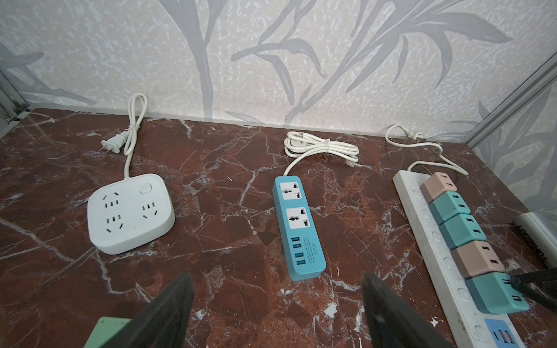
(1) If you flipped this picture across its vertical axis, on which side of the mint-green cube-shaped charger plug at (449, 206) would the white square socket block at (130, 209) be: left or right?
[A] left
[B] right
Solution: [B] right
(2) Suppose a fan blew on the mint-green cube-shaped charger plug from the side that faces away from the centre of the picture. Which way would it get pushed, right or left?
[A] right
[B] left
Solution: [B] left
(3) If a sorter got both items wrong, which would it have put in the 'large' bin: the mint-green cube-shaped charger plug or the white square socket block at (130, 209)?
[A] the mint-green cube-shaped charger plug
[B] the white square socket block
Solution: [A] the mint-green cube-shaped charger plug
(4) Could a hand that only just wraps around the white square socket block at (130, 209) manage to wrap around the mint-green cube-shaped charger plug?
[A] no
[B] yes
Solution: [B] yes
